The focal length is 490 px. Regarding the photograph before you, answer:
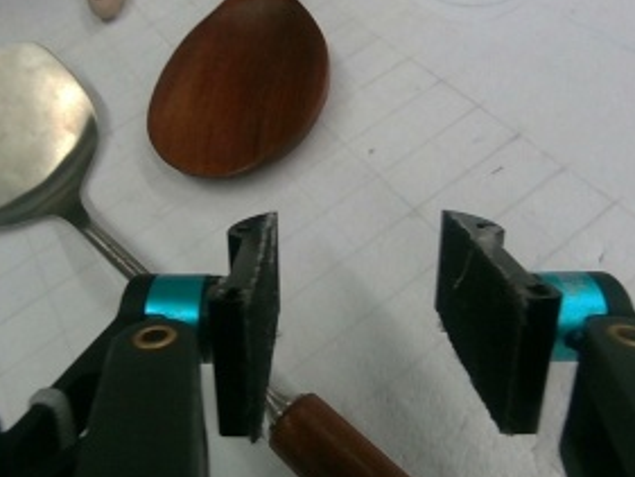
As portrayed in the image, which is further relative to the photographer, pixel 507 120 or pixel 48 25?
pixel 48 25

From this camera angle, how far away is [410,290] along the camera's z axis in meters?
0.150

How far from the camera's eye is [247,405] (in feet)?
0.246

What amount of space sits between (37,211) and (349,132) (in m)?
0.127

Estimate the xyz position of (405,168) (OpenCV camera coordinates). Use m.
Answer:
(0.031, -0.025, 0.173)

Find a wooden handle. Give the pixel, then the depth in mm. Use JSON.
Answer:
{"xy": [340, 464], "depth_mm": 111}

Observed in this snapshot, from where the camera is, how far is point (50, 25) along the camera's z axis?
267 mm

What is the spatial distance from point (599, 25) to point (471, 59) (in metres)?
0.051

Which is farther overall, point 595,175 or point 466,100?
point 466,100

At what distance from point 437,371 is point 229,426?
76mm

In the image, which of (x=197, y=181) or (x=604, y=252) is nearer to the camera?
(x=604, y=252)

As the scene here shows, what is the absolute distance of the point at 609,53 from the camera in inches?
7.24

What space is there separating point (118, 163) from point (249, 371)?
6.07 inches

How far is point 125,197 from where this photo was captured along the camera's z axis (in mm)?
190

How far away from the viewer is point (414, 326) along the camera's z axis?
0.144 meters

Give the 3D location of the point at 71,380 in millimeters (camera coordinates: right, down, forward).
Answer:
(-34, 20, 68)

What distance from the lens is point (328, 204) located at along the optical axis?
0.562 feet

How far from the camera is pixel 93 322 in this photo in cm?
16.4
